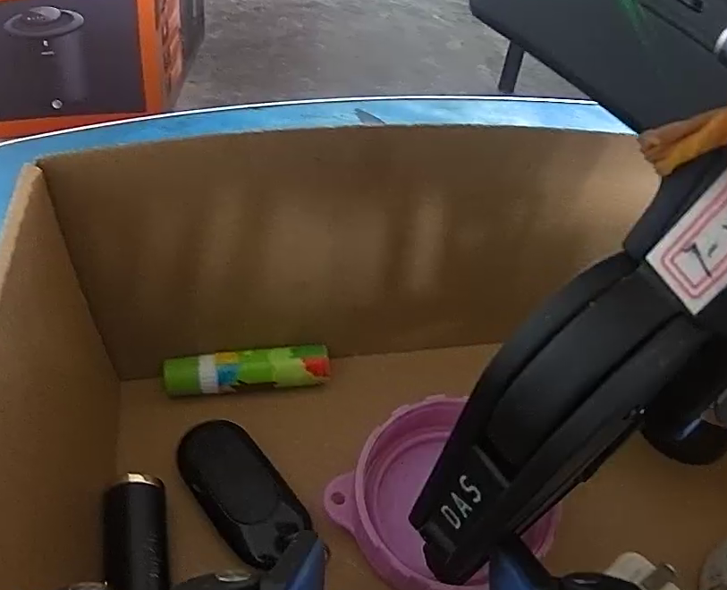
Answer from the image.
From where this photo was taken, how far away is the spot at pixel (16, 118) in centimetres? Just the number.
116.6
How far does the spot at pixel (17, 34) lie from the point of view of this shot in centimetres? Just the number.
103.1
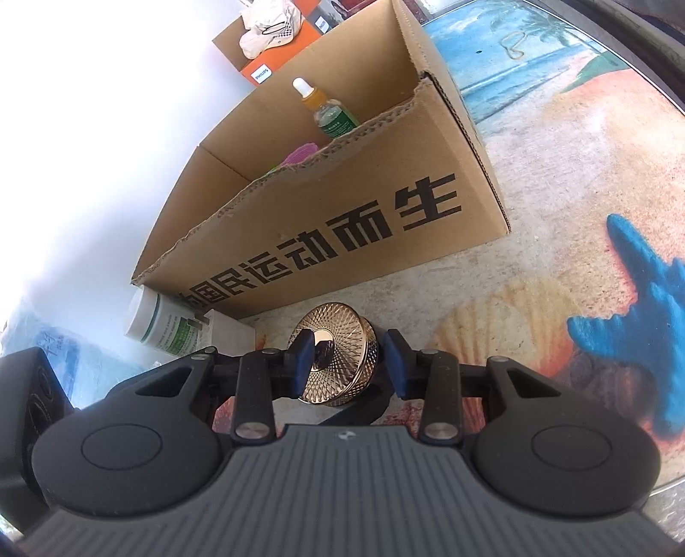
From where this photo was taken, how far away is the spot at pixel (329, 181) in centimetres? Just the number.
14.2
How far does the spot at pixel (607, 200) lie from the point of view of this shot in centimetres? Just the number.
13.6
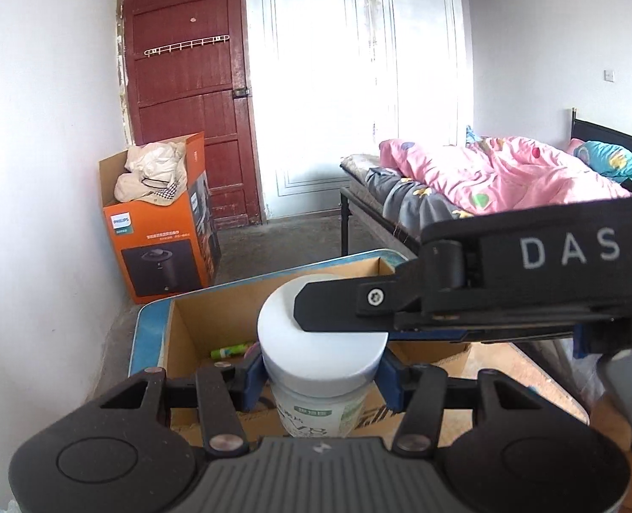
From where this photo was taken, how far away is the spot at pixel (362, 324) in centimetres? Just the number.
10.1
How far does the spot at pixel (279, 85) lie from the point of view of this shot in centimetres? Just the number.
181.4
